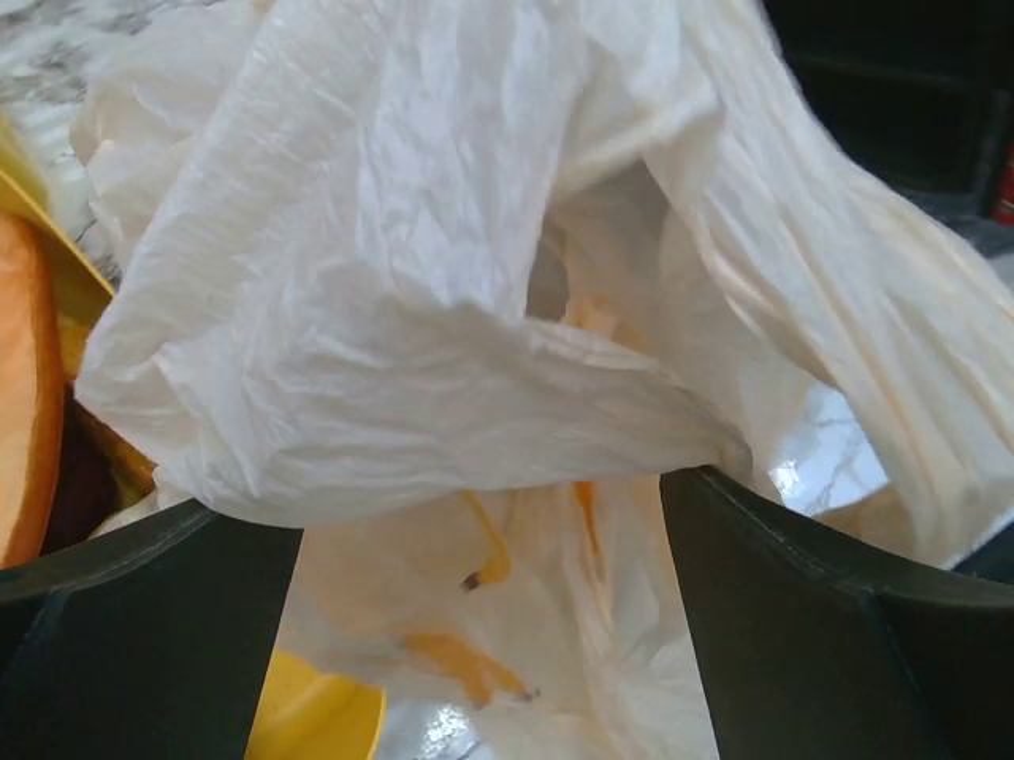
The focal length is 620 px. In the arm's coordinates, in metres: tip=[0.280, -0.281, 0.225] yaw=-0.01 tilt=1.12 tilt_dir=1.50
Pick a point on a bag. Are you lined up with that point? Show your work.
Bag: pixel (354, 193)
Spot straight below the gripper: (484, 465)
Offset right in the picture ≈ -0.025 m
Offset up in the picture ≈ 0.035 m
Picture right, in the arm's axes = (cos(yaw), sin(yaw)) = (cos(-0.01), sin(-0.01)) = (1.000, -0.010)
Picture up, in the arm's axes = (-sin(yaw), cos(yaw)) = (0.010, 1.000)
Move = offset right × picture right + offset up × picture up = -0.025 × (1.000, -0.010) + 0.035 × (0.010, 1.000) = (-0.025, 0.035) m
Goal = tip + move = (0.280, -0.281) + (-0.025, 0.035) = (0.255, -0.246) m
Length of the move = √((-0.025)² + 0.035²) = 0.043 m
Lined up (within 0.02 m)? 0.043 ≥ 0.02, so no
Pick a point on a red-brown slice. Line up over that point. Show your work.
Red-brown slice: pixel (29, 339)
Spot straight below the gripper: (484, 465)
Offset right in the picture ≈ -0.184 m
Offset up in the picture ≈ 0.065 m
Picture right, in the arm's axes = (cos(yaw), sin(yaw)) = (cos(-0.01), sin(-0.01)) = (1.000, -0.010)
Picture up, in the arm's axes = (-sin(yaw), cos(yaw)) = (0.010, 1.000)
Move = offset right × picture right + offset up × picture up = -0.184 × (1.000, -0.010) + 0.065 × (0.010, 1.000) = (-0.183, 0.067) m
Goal = tip + move = (0.280, -0.281) + (-0.183, 0.067) = (0.097, -0.214) m
Length of the move = √((-0.183)² + 0.067²) = 0.195 m
Already lined up (within 0.02 m)? 0.195 ≥ 0.02, so no
